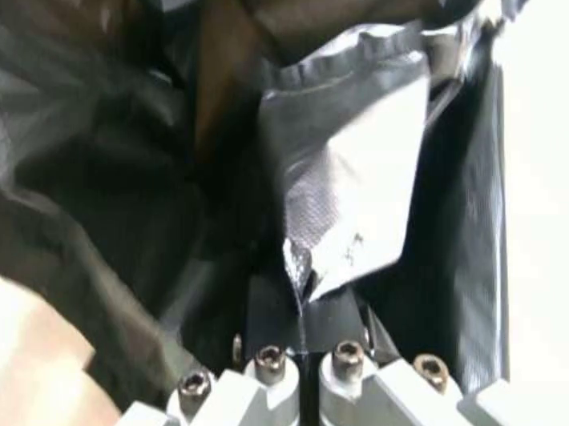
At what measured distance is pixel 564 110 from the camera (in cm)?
26.6

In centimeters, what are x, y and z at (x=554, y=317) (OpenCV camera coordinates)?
(17.3, 5.1, 26.0)

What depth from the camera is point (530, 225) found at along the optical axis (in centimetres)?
26.8

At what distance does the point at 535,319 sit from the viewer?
0.864ft

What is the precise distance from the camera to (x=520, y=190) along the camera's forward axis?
0.892 feet

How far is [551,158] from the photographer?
267 mm

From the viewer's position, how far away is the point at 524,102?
0.902 ft

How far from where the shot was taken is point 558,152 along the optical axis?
0.266 metres

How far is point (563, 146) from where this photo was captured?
0.265 metres

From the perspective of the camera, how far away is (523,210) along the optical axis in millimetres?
270

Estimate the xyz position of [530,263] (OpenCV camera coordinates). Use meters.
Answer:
(0.162, 0.025, 0.267)

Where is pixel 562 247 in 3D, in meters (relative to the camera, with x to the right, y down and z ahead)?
(0.178, 0.017, 0.261)
